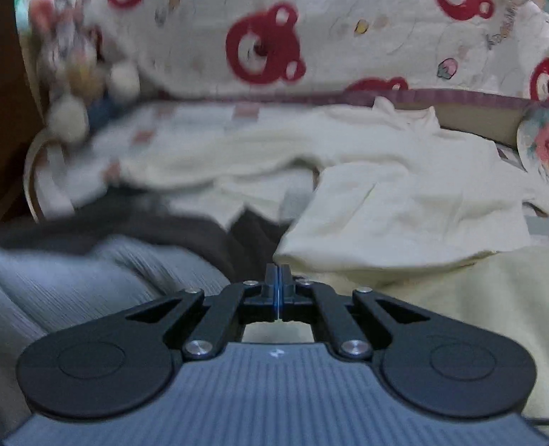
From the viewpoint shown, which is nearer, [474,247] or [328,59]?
[474,247]

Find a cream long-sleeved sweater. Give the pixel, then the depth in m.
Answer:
(397, 202), 0.380 m

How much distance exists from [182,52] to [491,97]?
3.088 feet

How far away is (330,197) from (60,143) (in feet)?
1.971

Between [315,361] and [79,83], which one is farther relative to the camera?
[79,83]

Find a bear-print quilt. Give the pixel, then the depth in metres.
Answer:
(265, 56), 0.619 metres

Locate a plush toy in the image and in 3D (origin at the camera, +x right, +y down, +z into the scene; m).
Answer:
(70, 77), at (-0.533, -0.371, 0.457)

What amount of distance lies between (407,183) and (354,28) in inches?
17.59

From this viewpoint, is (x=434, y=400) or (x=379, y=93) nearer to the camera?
(x=434, y=400)

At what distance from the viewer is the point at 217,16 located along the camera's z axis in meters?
0.546

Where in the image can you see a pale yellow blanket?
(451,301)

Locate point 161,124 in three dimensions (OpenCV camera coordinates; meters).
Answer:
(-0.291, -0.251, 0.609)

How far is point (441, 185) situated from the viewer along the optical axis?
0.430 metres

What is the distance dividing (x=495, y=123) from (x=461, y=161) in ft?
1.152

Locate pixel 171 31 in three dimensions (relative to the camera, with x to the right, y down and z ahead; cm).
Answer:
(-30.1, -55.0, 58.0)

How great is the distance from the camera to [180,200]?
40.9 centimetres

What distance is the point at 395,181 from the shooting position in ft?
1.372

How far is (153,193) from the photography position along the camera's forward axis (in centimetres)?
41.8

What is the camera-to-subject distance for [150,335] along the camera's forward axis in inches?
2.51

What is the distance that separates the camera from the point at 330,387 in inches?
1.94

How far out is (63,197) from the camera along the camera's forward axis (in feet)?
1.320
